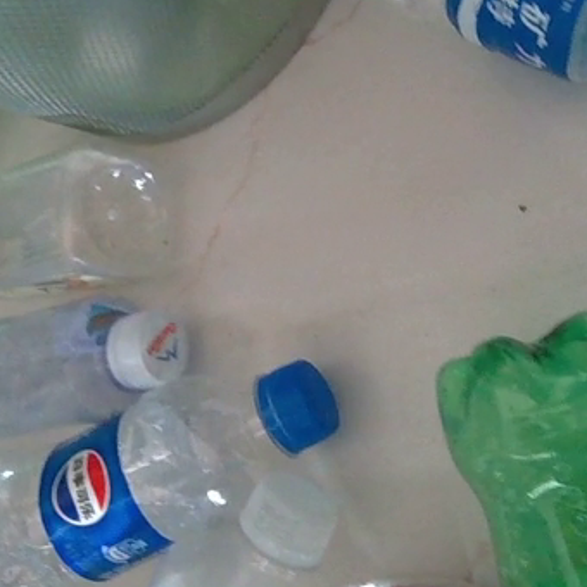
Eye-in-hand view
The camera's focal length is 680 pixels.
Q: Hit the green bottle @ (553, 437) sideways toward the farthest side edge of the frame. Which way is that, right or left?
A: left
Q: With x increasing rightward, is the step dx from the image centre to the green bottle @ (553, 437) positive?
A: yes
